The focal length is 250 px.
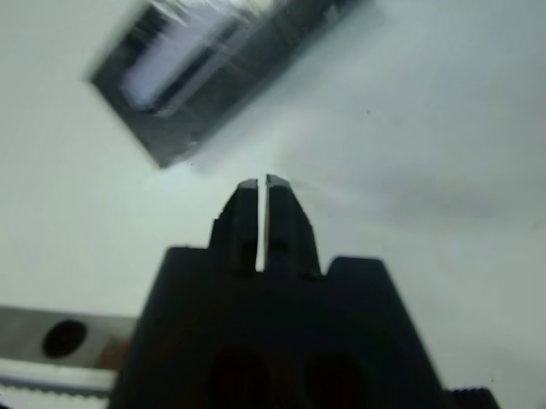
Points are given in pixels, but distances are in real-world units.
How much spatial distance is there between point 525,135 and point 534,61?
0.107ft

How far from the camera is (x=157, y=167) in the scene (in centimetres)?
17.0

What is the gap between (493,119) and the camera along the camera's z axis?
115mm

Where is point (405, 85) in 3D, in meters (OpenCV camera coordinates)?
(0.069, -0.058, 0.120)

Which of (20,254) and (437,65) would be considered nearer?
(437,65)

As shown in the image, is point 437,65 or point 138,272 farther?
point 138,272

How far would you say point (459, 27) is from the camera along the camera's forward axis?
0.11 m

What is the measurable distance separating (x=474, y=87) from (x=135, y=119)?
0.604 feet

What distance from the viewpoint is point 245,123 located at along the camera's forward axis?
145 mm

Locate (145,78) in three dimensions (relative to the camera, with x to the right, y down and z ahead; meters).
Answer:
(-0.068, -0.076, 0.149)

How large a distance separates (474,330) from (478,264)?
5.0cm

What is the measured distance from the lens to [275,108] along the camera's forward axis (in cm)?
13.7

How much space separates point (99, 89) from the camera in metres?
0.16

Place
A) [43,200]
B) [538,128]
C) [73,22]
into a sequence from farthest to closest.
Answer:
[43,200]
[73,22]
[538,128]

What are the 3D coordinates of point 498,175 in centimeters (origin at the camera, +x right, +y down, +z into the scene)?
(11.9, -1.6, 12.3)

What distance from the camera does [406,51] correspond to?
115mm

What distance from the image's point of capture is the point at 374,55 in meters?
0.12

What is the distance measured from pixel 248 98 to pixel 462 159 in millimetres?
115

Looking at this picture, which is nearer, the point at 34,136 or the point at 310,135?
the point at 310,135

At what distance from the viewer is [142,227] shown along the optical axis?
0.637ft

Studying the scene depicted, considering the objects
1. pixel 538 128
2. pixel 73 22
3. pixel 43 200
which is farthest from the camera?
pixel 43 200

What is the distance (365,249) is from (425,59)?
0.338 feet

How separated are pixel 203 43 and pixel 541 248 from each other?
212mm
